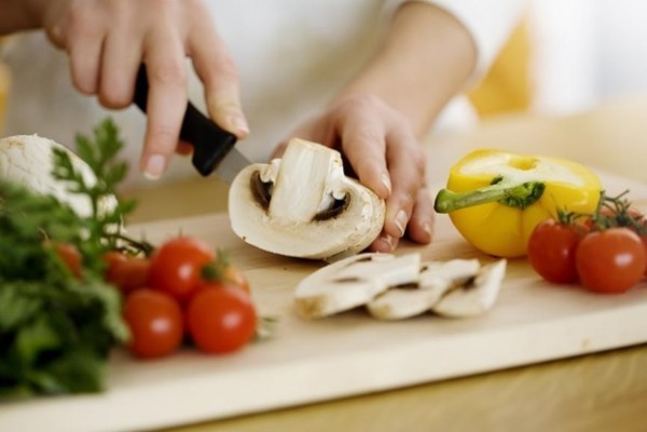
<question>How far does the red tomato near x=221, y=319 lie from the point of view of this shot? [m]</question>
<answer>0.71</answer>
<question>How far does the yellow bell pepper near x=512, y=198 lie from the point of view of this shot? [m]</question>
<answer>0.86</answer>
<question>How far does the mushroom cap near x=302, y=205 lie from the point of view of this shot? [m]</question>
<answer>0.87</answer>
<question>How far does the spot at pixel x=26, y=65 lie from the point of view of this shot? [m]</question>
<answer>1.17</answer>
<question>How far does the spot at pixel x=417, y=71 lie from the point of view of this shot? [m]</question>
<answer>1.08</answer>
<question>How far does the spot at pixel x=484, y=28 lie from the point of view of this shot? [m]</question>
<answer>1.12</answer>
